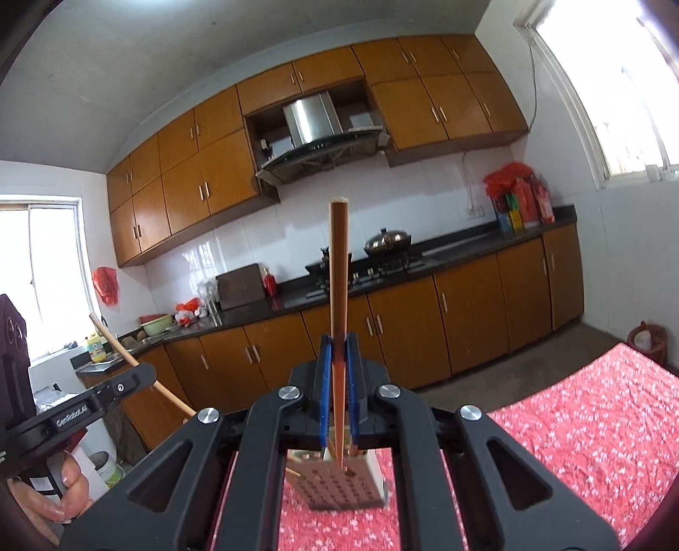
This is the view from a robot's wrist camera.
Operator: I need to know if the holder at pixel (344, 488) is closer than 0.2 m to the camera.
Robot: No
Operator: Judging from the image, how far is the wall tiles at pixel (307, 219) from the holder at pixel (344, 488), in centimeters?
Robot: 185.7
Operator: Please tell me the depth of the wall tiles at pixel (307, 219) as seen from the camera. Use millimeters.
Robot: 1967
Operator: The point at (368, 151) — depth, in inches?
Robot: 69.2
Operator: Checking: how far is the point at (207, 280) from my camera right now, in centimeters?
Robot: 200.0
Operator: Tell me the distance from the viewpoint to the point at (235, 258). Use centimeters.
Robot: 206.7
